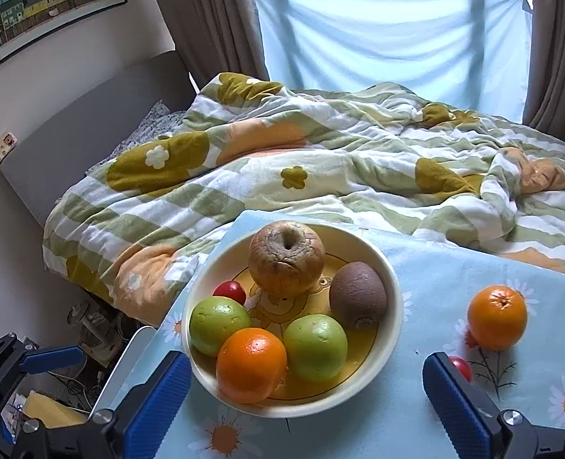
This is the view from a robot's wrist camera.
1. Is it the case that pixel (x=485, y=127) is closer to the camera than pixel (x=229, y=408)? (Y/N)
N
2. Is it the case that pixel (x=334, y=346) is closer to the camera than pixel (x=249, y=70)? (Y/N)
Y
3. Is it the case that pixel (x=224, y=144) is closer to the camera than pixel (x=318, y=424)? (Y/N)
N
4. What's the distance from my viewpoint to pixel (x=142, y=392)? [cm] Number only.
7.8
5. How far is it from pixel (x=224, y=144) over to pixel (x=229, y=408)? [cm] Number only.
74.1
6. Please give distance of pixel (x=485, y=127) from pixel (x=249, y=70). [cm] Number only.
110.7
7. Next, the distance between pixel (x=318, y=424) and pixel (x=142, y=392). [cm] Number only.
17.2
